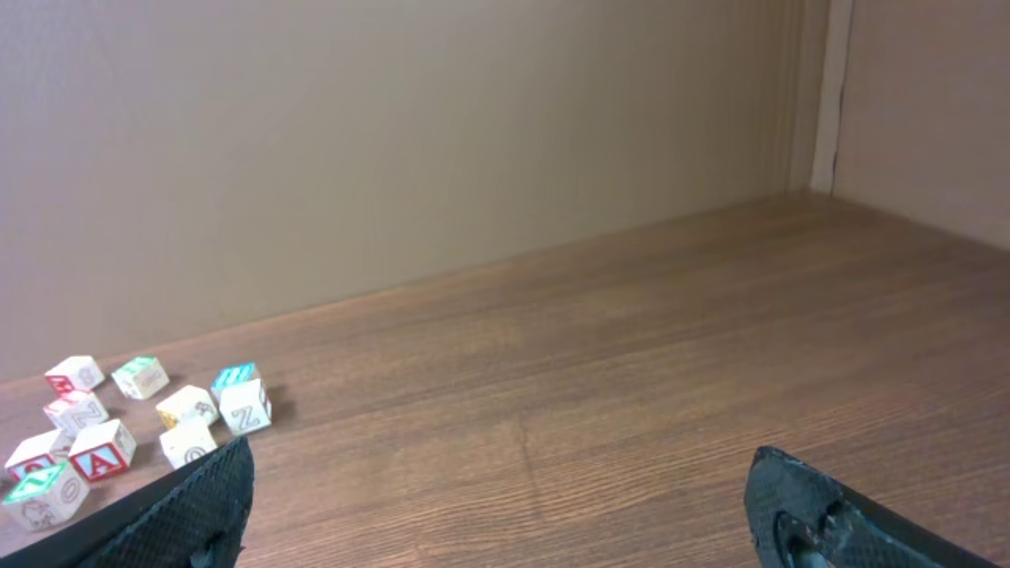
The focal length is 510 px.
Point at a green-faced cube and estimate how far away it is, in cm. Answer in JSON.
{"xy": [142, 377], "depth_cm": 49.3}
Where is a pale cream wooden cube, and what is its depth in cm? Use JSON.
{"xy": [43, 450], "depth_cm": 39.7}
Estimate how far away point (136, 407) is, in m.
0.480
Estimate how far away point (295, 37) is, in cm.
51.1
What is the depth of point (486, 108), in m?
0.579
